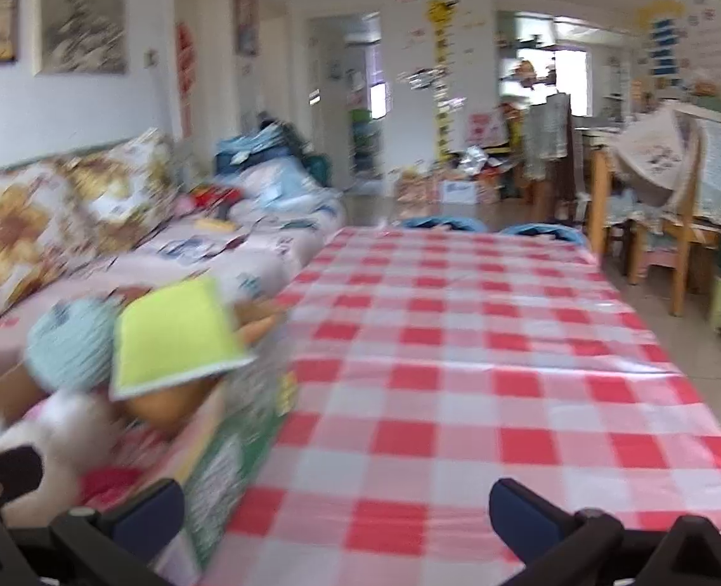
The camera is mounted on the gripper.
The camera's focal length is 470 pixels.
Input: Depth reading at the spot at pixel (470, 361), in inches?
Output: 20.3
Input: Give me the range from the camera to the spot at pixel (343, 116). (in inches)
Output: 191.7
Input: From the camera, how far is the spot at pixel (203, 35), in inches?
Output: 107.5
